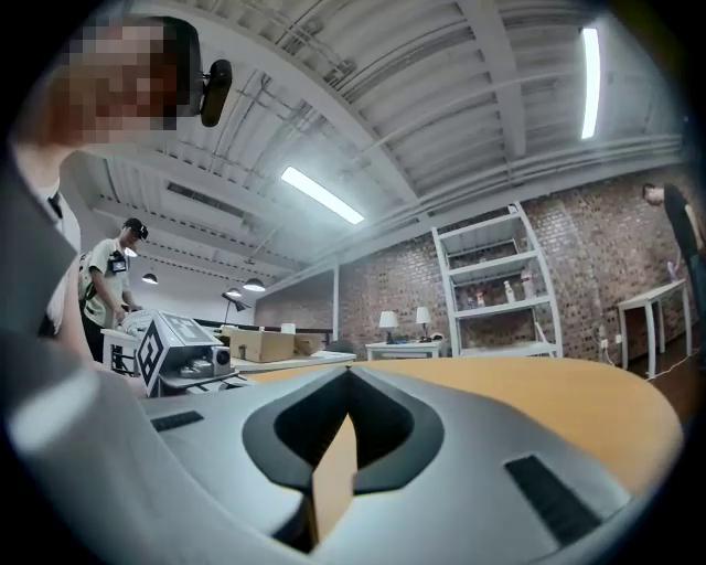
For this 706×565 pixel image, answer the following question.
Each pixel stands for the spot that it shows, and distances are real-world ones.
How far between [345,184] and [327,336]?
273.6cm

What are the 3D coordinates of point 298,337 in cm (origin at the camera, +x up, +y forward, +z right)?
(-30.9, 87.4, -28.8)

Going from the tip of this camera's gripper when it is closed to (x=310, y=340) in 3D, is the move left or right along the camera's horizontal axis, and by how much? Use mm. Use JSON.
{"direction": "left", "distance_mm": 215}

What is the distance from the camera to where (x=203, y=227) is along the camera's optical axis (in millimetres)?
2879

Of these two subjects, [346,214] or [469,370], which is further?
[346,214]

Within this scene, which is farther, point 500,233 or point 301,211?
point 301,211

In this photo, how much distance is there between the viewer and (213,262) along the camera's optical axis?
4.349 m

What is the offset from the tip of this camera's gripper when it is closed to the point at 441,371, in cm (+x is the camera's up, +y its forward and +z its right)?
(-26.7, 40.0, 33.1)

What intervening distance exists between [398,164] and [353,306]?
239.6 centimetres

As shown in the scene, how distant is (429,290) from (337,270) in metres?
1.987

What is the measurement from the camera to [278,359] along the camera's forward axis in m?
0.700

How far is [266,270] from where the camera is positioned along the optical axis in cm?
508.6

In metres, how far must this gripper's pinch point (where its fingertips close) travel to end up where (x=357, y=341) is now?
2.926

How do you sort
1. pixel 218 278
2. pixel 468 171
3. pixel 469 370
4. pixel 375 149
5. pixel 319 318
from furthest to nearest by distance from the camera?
pixel 218 278 > pixel 319 318 > pixel 468 171 > pixel 375 149 > pixel 469 370

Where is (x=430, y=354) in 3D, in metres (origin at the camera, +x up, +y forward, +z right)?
(-0.717, 1.456, 0.783)

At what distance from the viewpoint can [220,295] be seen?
14.827 ft

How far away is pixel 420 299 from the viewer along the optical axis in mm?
2279

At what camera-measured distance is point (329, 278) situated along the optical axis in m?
3.731

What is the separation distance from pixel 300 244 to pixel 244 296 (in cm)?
305.5

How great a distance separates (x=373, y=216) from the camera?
9.594ft

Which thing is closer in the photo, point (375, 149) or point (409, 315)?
point (375, 149)

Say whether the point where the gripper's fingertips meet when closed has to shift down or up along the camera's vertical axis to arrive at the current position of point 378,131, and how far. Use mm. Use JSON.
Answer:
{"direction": "up", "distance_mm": 1759}

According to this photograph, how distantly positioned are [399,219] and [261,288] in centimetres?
324.3

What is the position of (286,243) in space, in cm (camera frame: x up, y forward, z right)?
(90.1, 374.4, -151.9)

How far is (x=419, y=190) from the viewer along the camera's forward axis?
234.3 cm

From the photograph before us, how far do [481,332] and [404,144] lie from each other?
2484 mm

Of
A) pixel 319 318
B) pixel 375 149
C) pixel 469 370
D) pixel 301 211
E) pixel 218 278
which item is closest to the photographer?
pixel 469 370
